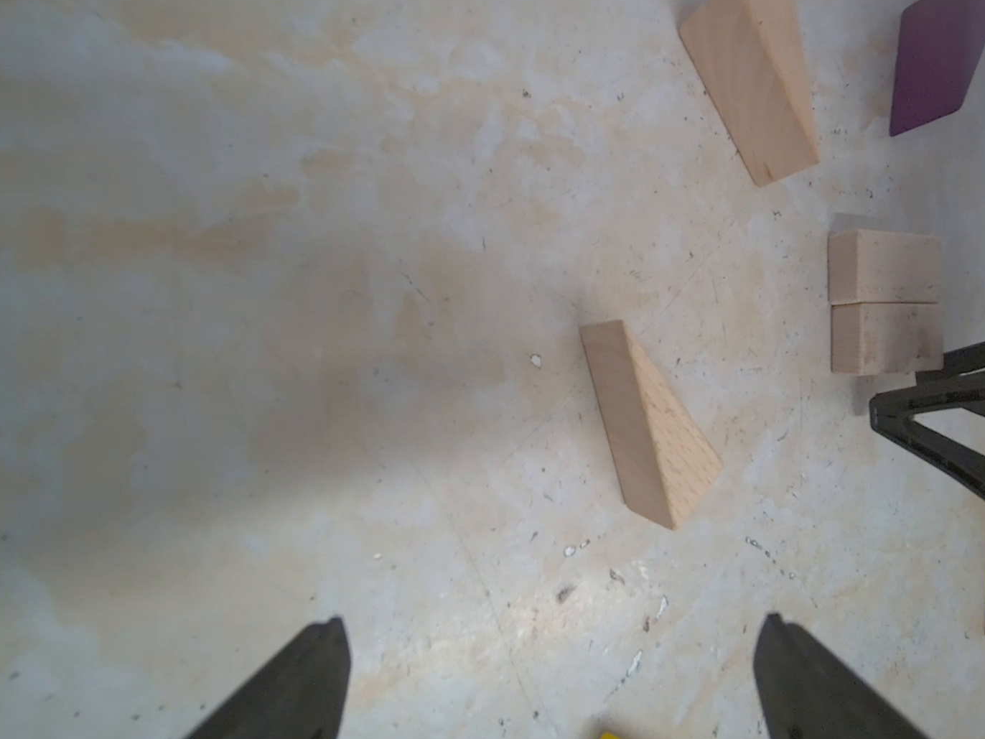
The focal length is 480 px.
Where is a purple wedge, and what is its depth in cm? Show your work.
Position in the image: (944, 54)
Edge pixels: (898, 38), (975, 68)
Apparent size = √((975 − 898)² + (68 − 38)²) = 83 px
Actual size ≈ 3.7 cm
Distance = focal length × actual size / apparent size = 480 × 3.7 / 83 = 21.4 cm
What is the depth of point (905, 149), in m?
0.23
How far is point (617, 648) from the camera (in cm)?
17.6
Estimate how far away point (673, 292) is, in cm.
18.1
